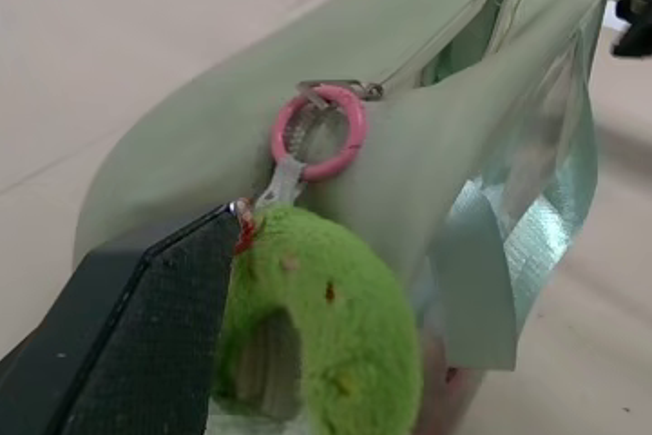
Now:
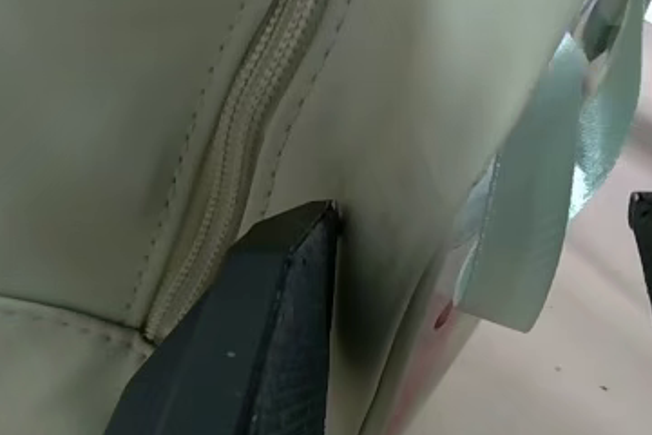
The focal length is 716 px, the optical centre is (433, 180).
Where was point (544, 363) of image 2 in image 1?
[569, 394]
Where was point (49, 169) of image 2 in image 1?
hidden
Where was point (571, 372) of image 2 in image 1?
[594, 398]
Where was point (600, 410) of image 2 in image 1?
[621, 427]
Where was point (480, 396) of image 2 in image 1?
[512, 429]
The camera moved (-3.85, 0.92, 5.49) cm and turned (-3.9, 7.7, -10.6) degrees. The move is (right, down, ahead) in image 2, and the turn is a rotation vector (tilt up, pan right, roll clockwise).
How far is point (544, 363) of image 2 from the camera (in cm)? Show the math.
In image 1: (569, 394)
Lens distortion: small
With the camera's turn undone = (569, 394) rotated by (3.9, -7.7, 10.6) degrees = (434, 352)
Disparity in x = 434 − 544 = -110 px
Pixels from centre = 434 − 433 = 1 px
Depth = (focal length × move right − pixels from centre × move ahead) ÷ disparity = (716 × (-3.85) − 1 × 5.49) ÷ (-110) = (-2756.6 − 5.49) ÷ (-110) = -2762.09 ÷ (-110) = 25.1 cm
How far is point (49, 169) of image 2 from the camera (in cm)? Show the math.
In image 1: hidden, so can't triangulate
Depth by eye ≈ 9.8 cm
